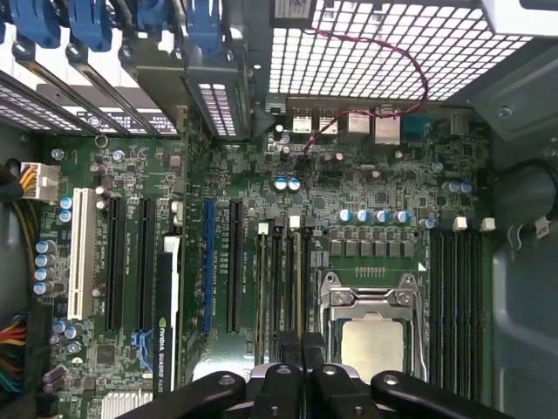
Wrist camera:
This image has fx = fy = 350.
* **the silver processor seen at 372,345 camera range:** 24 cm.
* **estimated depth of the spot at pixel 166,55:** 14 cm.
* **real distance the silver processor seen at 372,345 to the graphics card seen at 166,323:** 14 cm.
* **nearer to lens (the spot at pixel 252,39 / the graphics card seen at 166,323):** The spot at pixel 252,39.
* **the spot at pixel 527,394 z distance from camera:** 22 cm.
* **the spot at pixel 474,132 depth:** 26 cm.
